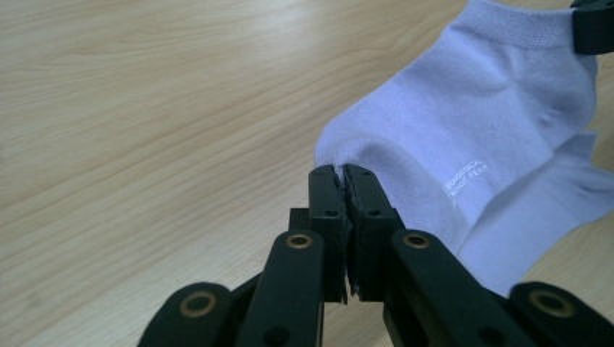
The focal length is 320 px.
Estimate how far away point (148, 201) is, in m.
0.185
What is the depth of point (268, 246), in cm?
18.0
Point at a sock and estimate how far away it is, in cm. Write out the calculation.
Location: (469, 119)
Edges: (417, 60), (527, 174)
Apparent size = sqrt((527 - 417)^2 + (174 - 60)^2) = 158 px
Actual size ≈ 7.9 cm
Distance = focal length * actual size / apparent size = 320 * 7.9 / 158 = 16.0 cm
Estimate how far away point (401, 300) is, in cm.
7.0
